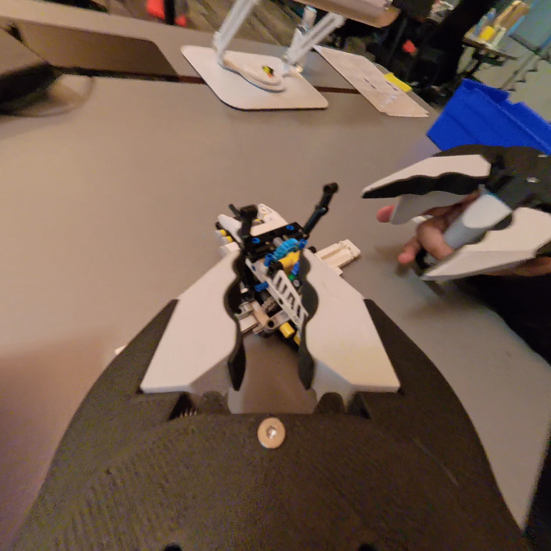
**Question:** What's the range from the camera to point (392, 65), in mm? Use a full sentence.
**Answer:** Point (392, 65) has a depth from the camera of 1911 millimeters.

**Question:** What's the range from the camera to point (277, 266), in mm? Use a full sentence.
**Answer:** Point (277, 266) has a depth from the camera of 139 millimeters.

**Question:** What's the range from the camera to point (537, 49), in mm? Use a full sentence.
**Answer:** Point (537, 49) has a depth from the camera of 4006 millimeters.

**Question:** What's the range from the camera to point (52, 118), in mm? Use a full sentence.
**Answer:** Point (52, 118) has a depth from the camera of 223 millimeters.

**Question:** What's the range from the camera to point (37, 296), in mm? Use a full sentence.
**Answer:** Point (37, 296) has a depth from the camera of 150 millimeters.

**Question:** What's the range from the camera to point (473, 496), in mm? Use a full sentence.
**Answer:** Point (473, 496) has a depth from the camera of 45 millimeters.

